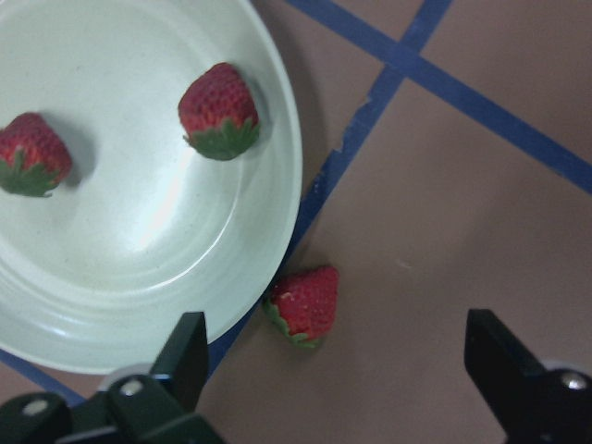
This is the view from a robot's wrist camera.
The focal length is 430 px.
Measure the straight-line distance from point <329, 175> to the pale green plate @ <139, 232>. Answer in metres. 0.093 m
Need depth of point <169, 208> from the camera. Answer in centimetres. 19.8 cm
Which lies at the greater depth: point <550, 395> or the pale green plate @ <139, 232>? The pale green plate @ <139, 232>
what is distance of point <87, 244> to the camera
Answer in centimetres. 20.6 cm
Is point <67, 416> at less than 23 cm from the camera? Yes
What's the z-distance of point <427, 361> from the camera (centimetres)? 20.5 cm
